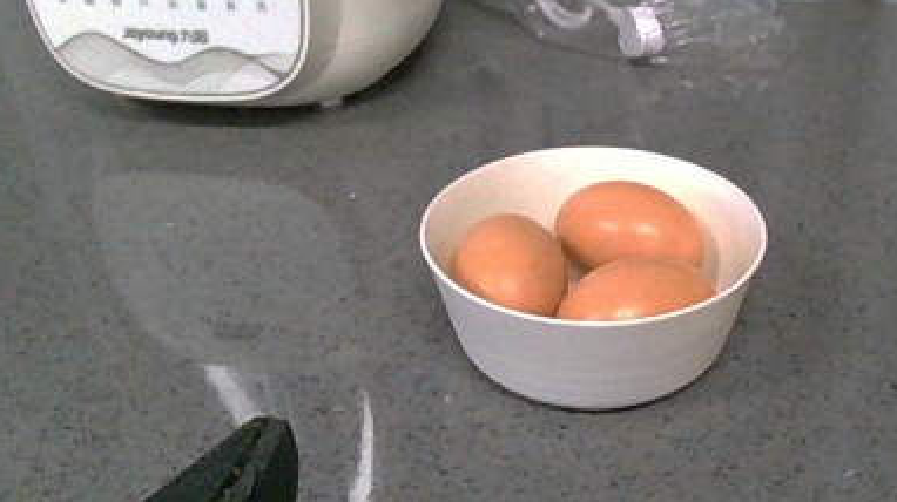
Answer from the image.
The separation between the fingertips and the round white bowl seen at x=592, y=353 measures 185 mm.
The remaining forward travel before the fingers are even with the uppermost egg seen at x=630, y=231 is 224 mm.
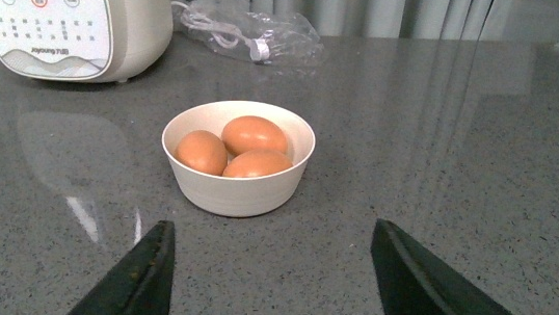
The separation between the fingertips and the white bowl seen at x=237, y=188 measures 183 mm.
